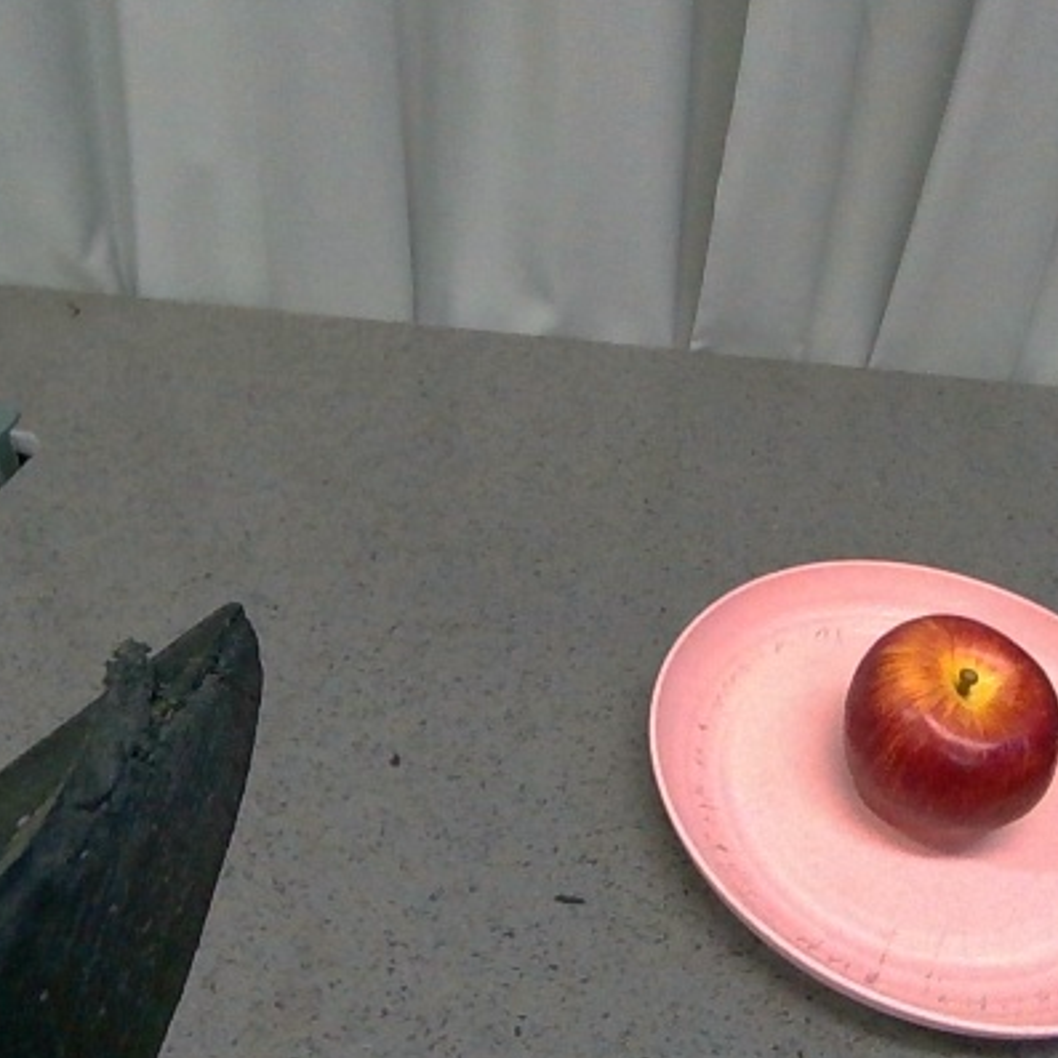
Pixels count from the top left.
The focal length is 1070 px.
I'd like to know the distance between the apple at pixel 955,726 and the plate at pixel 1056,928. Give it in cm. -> 8.3 cm
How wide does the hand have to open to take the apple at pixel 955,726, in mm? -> 76 mm
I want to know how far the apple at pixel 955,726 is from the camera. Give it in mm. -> 382 mm
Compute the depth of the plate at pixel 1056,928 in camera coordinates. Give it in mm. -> 382 mm
